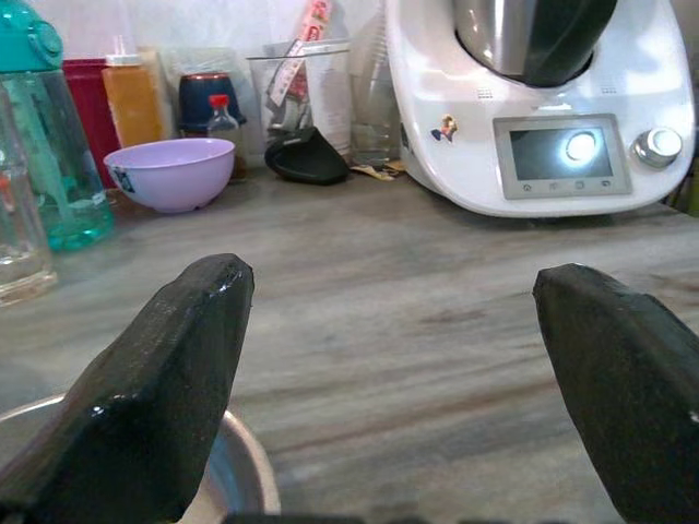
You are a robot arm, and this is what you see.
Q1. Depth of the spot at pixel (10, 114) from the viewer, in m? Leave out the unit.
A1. 0.31

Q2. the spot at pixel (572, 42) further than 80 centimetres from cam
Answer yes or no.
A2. no

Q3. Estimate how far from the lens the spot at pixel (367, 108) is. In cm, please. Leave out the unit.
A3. 62

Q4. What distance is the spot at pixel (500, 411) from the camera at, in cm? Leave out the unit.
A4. 22

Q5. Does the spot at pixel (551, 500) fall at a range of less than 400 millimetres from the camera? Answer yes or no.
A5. yes

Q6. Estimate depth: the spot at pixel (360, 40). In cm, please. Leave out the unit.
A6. 63

